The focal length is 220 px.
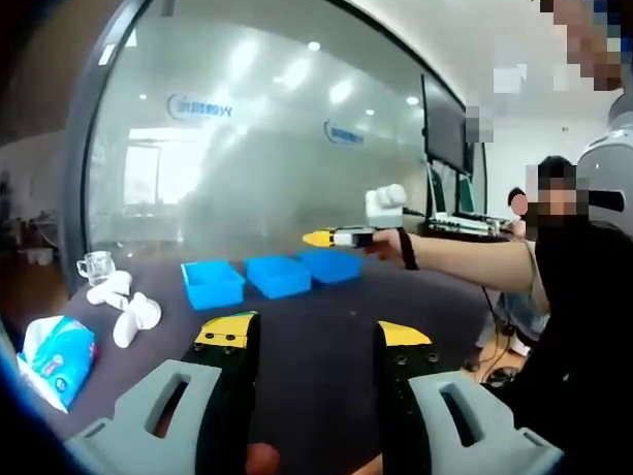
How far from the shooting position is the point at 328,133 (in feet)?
2.849

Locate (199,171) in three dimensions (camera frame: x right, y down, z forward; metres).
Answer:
(-0.385, -0.212, 0.625)

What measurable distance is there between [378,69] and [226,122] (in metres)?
0.957

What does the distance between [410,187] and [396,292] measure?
896mm

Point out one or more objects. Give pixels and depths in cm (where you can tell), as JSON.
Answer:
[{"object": "dark tabletop", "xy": [313, 326], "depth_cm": 38.0}, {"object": "clear glass mug", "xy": [96, 265]}, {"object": "dark counter", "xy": [323, 306], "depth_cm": 47.1}, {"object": "blue-and-white tissue pack", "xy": [57, 359]}]

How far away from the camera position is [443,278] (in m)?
0.615

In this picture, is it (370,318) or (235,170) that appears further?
(235,170)

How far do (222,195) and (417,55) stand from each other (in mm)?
1786

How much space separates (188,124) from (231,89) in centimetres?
20.8

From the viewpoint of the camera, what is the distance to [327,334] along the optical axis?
1.161 feet

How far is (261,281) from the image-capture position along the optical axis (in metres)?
0.485

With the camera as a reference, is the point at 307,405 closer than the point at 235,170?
Yes

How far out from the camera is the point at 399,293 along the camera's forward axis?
52.6 cm

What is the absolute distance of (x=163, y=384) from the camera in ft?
0.162

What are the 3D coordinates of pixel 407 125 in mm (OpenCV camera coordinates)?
(568, -695, 1155)

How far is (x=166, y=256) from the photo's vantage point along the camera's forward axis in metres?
0.597

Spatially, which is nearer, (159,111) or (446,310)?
(446,310)

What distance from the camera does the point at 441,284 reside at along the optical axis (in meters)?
0.566
